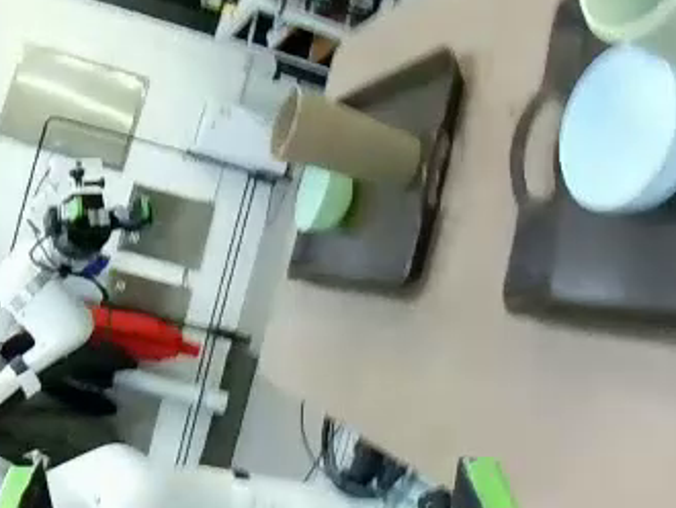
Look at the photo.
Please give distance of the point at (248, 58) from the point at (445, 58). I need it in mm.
approx 3954 millimeters
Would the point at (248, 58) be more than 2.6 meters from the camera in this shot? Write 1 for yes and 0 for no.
1
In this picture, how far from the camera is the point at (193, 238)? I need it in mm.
It's 4496 millimeters away.
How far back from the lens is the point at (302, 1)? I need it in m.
About 3.263 meters.
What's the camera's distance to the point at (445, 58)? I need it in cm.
81.4 centimeters.
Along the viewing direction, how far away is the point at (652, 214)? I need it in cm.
Close to 48.1 centimeters.
